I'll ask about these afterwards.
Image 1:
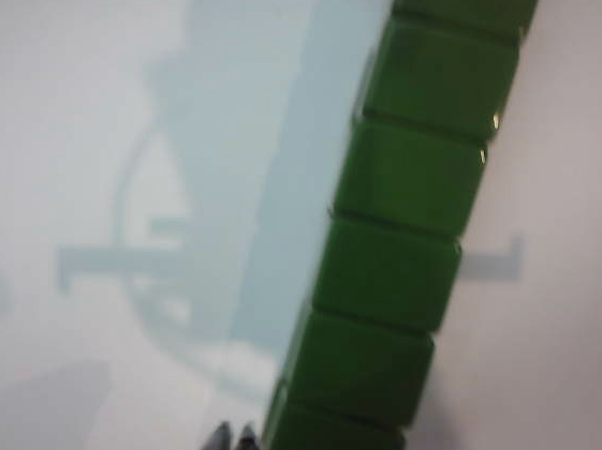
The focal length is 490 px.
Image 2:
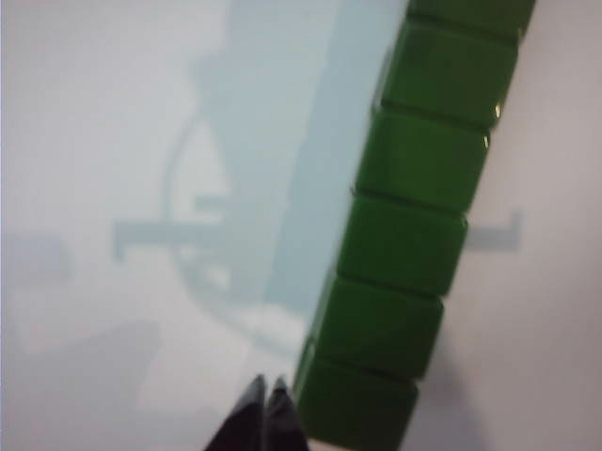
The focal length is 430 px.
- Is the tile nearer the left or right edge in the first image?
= right
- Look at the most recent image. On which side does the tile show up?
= right
